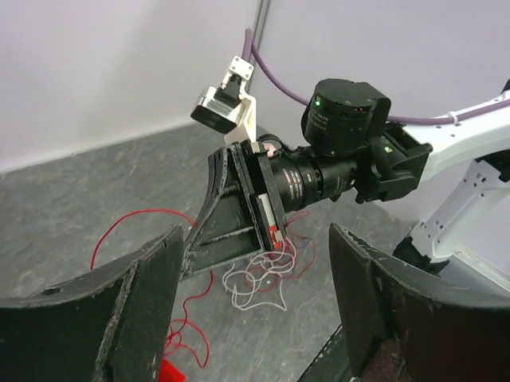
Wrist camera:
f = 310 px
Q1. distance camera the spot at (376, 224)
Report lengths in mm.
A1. About 840 millimeters

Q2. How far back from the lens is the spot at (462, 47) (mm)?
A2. About 698 millimeters

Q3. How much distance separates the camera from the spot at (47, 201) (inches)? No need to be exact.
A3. About 25 inches

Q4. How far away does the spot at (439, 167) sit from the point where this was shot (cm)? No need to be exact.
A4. About 35 centimeters

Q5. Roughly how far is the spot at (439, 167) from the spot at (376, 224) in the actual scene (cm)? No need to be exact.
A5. About 51 centimeters

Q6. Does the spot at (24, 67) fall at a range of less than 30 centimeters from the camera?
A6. No

